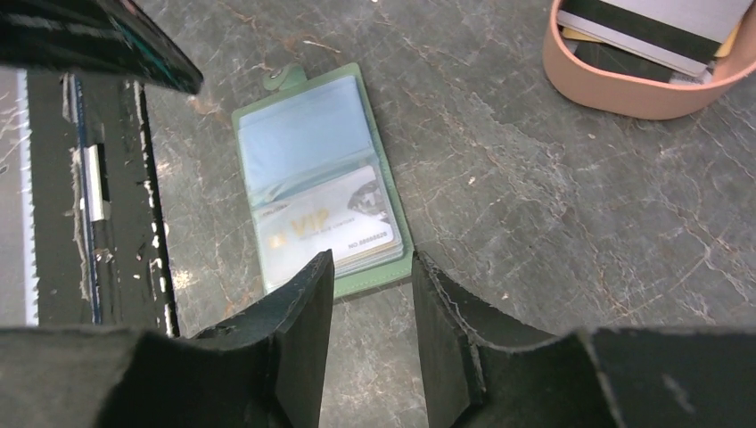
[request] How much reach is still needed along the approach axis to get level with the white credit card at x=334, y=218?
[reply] Around 7 cm
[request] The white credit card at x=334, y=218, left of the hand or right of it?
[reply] Left
